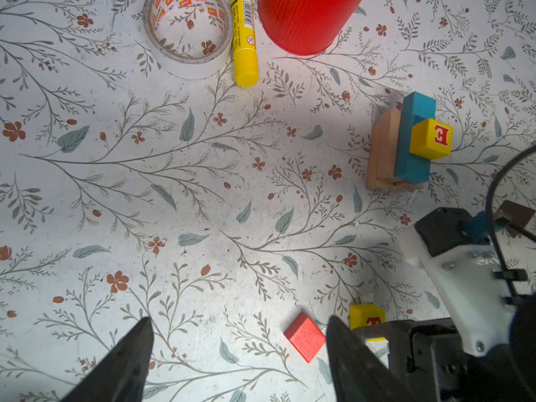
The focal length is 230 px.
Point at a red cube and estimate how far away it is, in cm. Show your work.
Location: (304, 335)
Edges: (294, 347), (317, 327)
Apparent size = √((317 - 294)² + (347 - 327)²) = 30 px
Actual size ≈ 2.9 cm
Depth = focal length · actual size / apparent size = 230 · 2.9 / 30 = 22.2 cm
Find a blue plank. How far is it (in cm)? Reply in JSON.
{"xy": [411, 165], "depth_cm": 23.5}
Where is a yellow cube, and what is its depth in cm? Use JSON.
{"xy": [431, 134], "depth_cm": 21.9}
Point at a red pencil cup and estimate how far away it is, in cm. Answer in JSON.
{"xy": [302, 25], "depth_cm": 24.0}
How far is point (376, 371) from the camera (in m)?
0.07
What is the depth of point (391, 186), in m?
0.27
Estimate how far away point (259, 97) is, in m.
0.26
